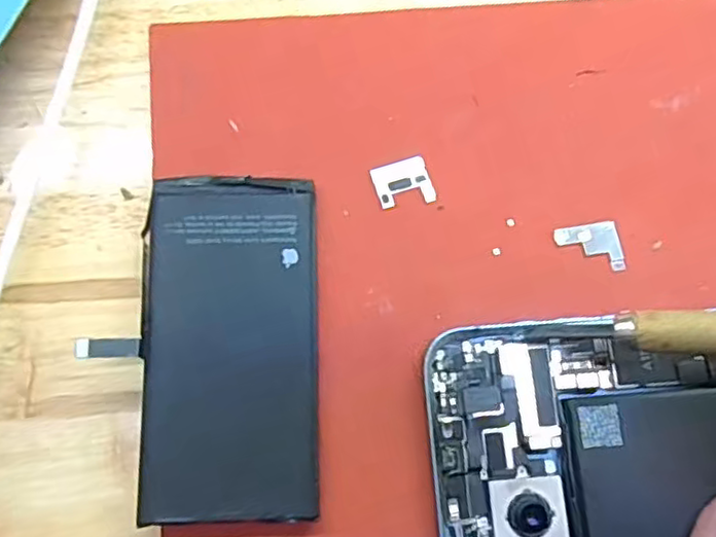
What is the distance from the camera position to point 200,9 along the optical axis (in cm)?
22.4

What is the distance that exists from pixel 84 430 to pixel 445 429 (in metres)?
0.105

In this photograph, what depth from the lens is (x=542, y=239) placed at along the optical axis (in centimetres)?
20.1

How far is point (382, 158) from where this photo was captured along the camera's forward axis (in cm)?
20.5

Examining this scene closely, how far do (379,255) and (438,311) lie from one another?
25mm

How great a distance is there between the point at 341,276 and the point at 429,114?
6.0 cm

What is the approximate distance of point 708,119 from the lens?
213 mm

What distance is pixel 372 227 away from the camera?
199 mm

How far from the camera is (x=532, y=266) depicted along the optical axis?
0.199m

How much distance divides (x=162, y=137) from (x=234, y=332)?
0.221ft

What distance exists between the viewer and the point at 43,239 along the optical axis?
203 millimetres

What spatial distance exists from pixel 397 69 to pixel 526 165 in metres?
0.052

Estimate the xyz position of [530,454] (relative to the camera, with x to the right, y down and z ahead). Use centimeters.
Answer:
(4.8, 5.2, 18.1)

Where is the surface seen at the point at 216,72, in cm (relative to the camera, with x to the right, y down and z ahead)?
(-4.6, -6.3, 21.0)

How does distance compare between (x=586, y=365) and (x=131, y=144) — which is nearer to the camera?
(x=586, y=365)

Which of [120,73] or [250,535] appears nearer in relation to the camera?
[250,535]

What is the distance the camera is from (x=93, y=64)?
0.219m

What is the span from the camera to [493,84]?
8.34 inches

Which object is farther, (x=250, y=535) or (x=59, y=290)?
(x=59, y=290)

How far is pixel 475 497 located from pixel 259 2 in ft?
0.570

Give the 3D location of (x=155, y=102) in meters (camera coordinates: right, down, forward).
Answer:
(-0.065, -0.053, 0.208)
